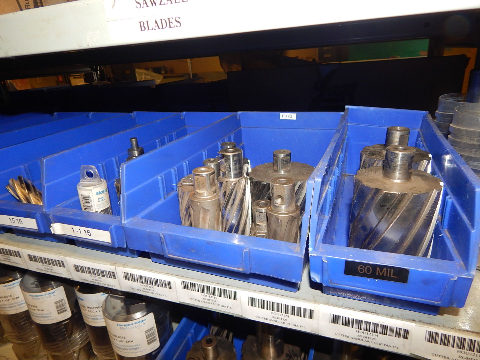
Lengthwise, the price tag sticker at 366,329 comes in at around 6.1 cm.
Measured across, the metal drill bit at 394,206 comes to 5.7 cm.
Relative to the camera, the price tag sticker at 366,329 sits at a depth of 24.4 cm.
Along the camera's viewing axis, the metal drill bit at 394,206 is 24.9 cm out.
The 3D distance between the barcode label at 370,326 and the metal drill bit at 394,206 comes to 7.9 cm.
